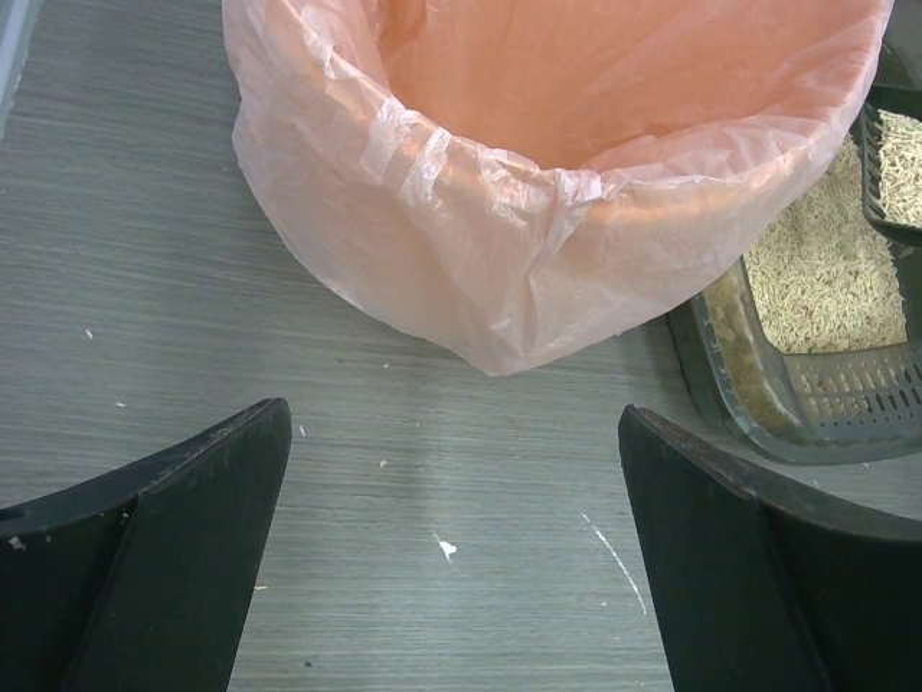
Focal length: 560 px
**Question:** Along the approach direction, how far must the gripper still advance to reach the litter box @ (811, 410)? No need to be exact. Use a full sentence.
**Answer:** Only counting the approach direction, the litter box @ (811, 410) is forward of the fingertip plane by 4 in.

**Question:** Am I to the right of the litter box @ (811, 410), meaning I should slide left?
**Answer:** No

